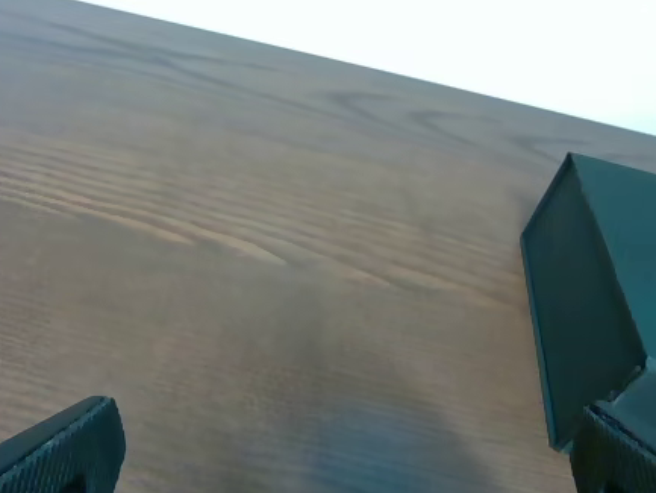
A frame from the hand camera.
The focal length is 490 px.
Question: How far back from the lens is pixel <164, 287> in inches?
Answer: 11.7 in.

Question: Looking at this photo, what's the depth of pixel <149, 9> in inches?
Answer: 23.2 in.

Question: From where the camera stands, is pixel <267, 175> or pixel <532, 405> closer?
Answer: Pixel <532, 405>.

Question: Please tell me the depth of pixel <144, 404> as seen from the camera. Answer in inches.
Answer: 9.5 in.

Question: What's the z-distance of pixel <74, 47> from the camera in inches?
Answer: 19.5 in.

Question: Find the depth of pixel <103, 181>. Answer in inches.
Answer: 14.0 in.

Question: Using depth, how far is pixel <149, 9> from pixel <532, 405> in inches?
Answer: 23.1 in.

